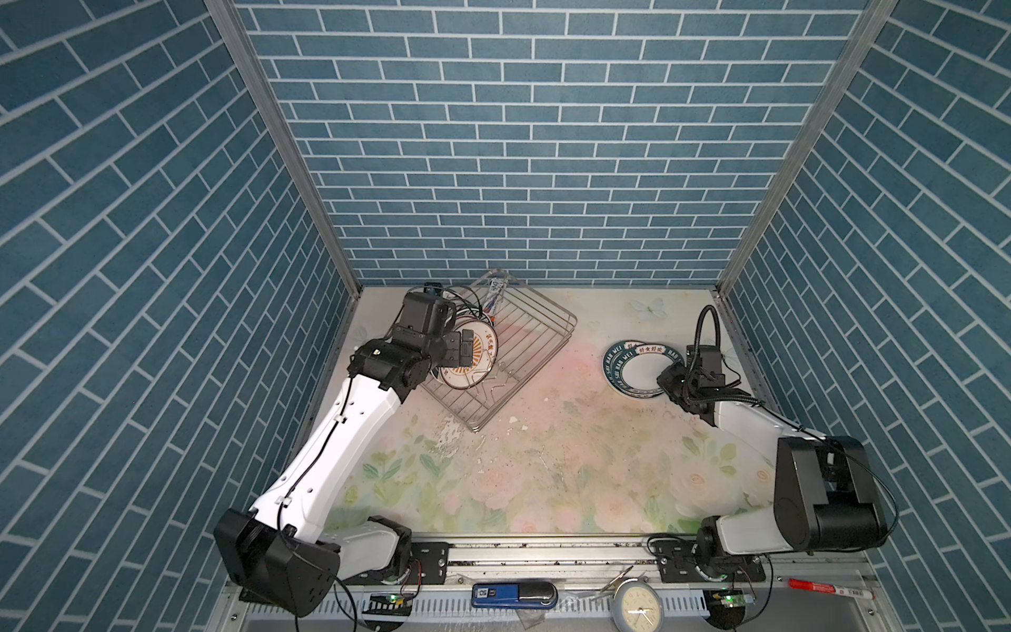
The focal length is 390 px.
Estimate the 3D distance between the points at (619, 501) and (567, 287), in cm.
65.8
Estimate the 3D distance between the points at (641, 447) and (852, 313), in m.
0.516
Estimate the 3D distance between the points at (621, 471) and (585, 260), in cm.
61.6
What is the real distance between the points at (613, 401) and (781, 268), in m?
0.556
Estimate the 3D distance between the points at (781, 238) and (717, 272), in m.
0.241
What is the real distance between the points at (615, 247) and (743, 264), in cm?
39.8
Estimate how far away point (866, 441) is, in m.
0.753
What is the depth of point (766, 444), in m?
0.534
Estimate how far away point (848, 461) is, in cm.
46.0
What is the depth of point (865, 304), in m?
0.755
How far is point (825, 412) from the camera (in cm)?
86.0
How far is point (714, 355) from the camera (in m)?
0.730
